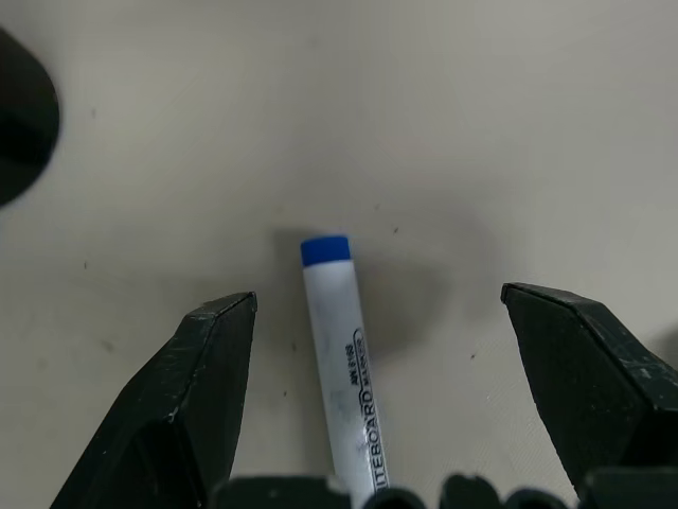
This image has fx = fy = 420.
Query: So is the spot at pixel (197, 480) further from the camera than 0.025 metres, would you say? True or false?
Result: true
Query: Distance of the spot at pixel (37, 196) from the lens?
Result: about 12.7 centimetres
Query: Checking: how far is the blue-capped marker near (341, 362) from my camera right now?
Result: about 10.4 centimetres
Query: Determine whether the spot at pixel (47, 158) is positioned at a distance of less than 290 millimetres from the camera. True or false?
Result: true
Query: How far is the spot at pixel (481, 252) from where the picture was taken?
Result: about 11.4 centimetres
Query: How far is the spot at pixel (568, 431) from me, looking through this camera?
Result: about 7.6 centimetres
